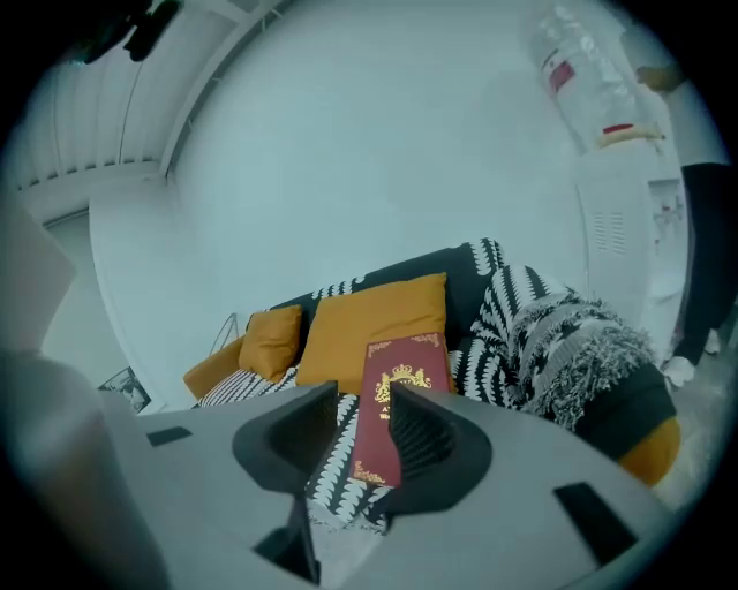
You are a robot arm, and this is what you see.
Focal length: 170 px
the red book @ (404,362) observed depth (m): 0.328
Distance (the red book @ (404,362), the large orange cushion @ (376,323)) (m): 0.179
extra camera distance the point at (429,247) compared to the large orange cushion @ (376,323) (m): 0.115
